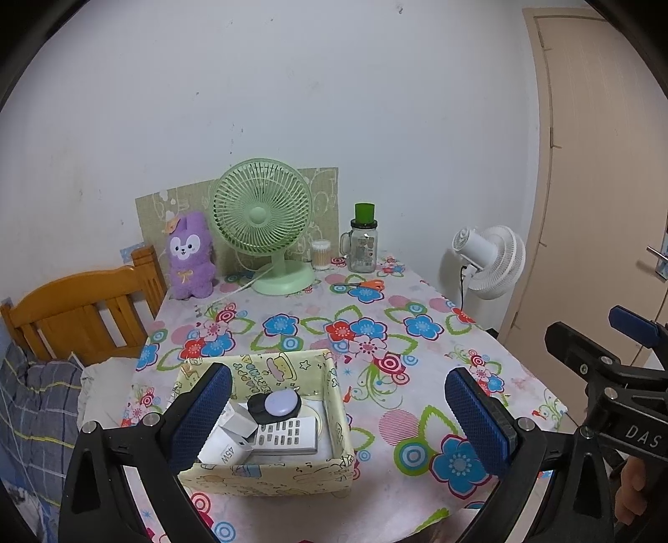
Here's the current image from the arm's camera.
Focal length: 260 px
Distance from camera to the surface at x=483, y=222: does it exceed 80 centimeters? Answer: Yes.
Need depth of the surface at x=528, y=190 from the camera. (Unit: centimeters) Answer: 95.8
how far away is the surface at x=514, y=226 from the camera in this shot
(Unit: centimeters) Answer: 103.4
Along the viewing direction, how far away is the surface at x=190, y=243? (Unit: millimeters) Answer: 571
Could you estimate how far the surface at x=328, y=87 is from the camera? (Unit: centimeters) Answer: 54.6
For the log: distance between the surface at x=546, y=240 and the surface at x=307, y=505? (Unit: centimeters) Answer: 139.6
